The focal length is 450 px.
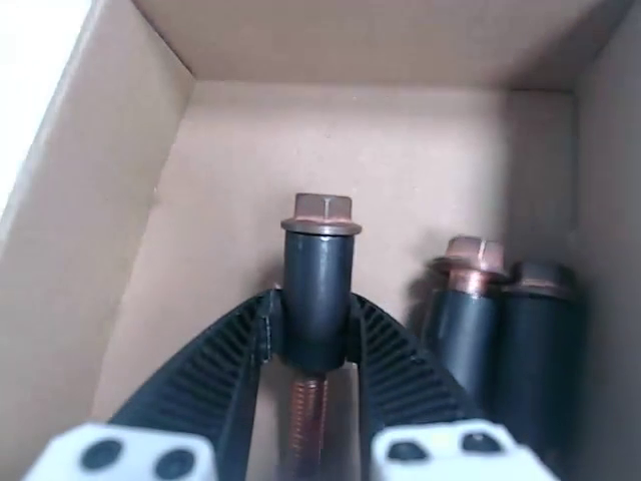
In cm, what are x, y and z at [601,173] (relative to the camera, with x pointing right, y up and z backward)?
(8.4, 2.1, -14.0)

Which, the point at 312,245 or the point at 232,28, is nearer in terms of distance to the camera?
the point at 312,245

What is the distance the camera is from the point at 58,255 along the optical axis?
15.2cm

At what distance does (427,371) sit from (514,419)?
0.137ft

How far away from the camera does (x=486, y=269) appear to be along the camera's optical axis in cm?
13.1

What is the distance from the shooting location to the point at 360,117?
0.18 metres

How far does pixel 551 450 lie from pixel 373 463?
72 mm

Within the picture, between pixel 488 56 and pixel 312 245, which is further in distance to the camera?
pixel 488 56

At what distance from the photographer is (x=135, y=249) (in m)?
0.18

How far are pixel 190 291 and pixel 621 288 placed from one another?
0.462 feet

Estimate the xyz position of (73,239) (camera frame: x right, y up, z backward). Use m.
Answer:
(-0.088, 0.000, -0.157)

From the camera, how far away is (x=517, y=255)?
0.506ft

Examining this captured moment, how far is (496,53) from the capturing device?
157 mm

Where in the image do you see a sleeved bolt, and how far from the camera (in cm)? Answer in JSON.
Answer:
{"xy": [319, 251], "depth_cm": 12.3}

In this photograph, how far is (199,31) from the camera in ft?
0.57

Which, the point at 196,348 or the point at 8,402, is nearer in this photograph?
the point at 196,348

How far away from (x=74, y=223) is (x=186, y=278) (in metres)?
0.04

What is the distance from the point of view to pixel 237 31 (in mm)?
170
